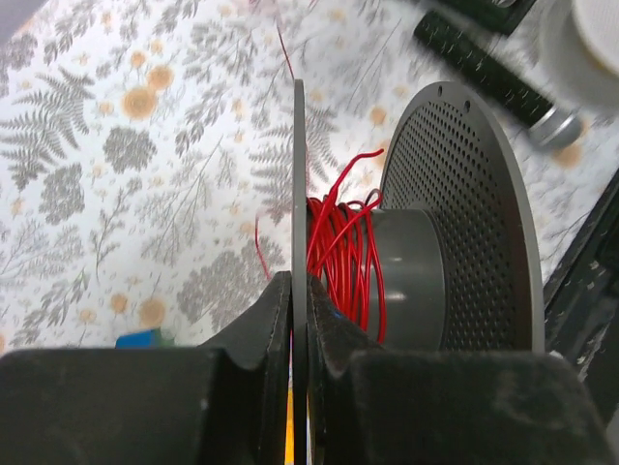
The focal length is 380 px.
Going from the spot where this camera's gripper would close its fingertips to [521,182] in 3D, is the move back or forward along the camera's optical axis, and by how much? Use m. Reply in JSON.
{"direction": "back", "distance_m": 0.037}

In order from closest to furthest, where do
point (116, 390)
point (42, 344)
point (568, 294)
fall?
point (116, 390) < point (42, 344) < point (568, 294)

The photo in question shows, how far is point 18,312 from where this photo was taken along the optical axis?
417 millimetres

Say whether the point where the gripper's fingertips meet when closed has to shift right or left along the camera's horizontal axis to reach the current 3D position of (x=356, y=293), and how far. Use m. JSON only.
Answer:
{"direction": "right", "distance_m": 0.023}

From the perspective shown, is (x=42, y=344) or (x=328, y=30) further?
(x=328, y=30)

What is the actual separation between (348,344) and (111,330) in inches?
16.24

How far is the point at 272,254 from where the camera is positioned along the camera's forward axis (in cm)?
43.9

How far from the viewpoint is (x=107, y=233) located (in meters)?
0.434

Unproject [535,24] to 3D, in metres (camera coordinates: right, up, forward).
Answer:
(0.310, 0.280, 0.497)

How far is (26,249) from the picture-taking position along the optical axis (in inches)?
16.82

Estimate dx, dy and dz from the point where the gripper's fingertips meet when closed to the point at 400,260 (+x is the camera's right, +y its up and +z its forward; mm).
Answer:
(42, 8, 8)

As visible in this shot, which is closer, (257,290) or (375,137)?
(257,290)

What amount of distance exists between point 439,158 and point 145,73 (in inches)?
16.75

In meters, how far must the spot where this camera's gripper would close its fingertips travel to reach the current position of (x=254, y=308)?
0.047

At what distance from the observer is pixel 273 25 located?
0.480 metres

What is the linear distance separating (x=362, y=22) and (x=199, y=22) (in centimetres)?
20.8

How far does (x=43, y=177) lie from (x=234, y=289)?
10.28 inches

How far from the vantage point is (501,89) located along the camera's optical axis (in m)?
0.449

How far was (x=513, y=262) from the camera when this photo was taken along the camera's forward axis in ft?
0.366

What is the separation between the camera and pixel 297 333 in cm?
10.2

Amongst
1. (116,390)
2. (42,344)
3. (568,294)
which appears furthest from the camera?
(568,294)

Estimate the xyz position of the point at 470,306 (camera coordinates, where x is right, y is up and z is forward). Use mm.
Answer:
(60, -25, 134)

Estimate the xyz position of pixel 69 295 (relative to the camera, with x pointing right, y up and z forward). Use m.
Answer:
(-0.261, -0.067, 0.422)

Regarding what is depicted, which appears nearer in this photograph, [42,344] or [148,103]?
[42,344]

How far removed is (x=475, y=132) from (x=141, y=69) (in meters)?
0.452

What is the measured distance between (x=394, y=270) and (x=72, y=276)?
403 millimetres

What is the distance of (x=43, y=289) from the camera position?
422 mm
